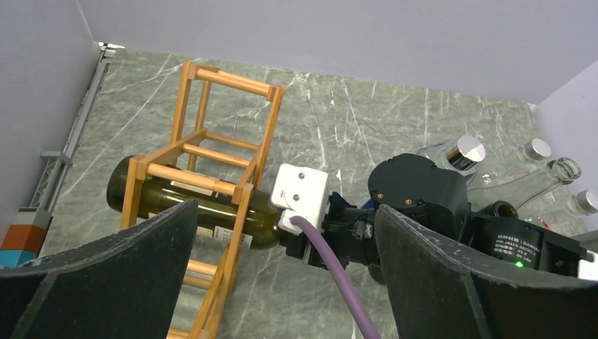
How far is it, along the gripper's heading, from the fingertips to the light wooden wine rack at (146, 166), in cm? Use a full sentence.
Depth-wise, along the approach, the light wooden wine rack at (146, 166) lies in front of the fingers by 12.2 centimetres.
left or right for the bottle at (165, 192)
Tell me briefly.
Measured against the claw, the bottle at (165, 192) lies left.
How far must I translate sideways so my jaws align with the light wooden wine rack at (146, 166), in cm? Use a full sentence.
The horizontal offset in the image from the tool tip to the light wooden wine rack at (146, 166) is 15.4 centimetres left.
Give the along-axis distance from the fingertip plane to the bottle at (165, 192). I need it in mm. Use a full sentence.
The approach-axis offset between the TCP and the bottle at (165, 192) is 116 millimetres.
